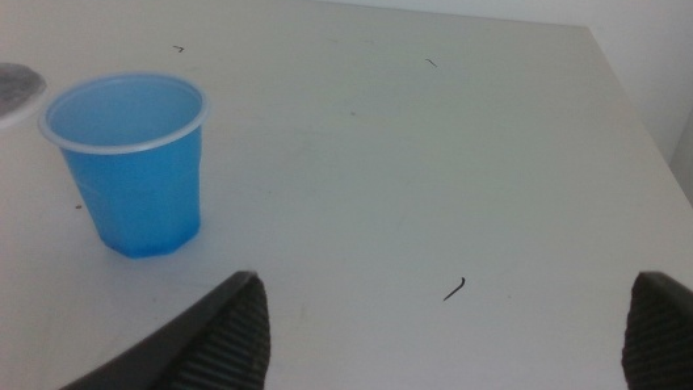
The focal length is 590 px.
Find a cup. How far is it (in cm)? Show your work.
Pixel: (121, 122)
Edges: (102, 77), (192, 236)
Span in pixels = √((192 - 102)² + (236 - 77)²) = 183 px
Actual span ≈ 9.2 cm
Depth = focal length × actual span / span in pixels = 590 × 9.2 / 183 = 29.7 cm
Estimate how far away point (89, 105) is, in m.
0.29
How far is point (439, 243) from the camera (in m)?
0.33
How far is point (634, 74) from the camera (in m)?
0.67
